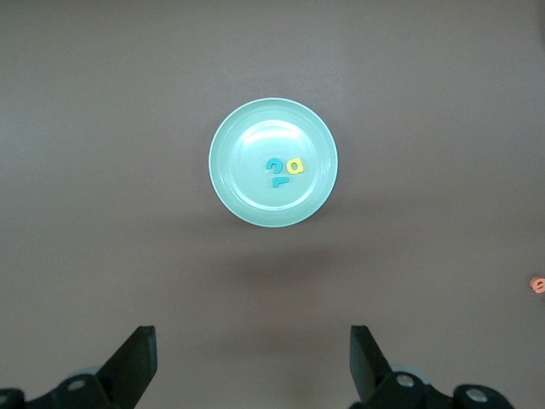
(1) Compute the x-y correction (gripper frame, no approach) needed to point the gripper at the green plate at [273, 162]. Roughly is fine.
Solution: right by 0.01 meters / up by 0.10 meters
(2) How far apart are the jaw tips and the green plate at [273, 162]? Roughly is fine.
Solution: 0.38 meters
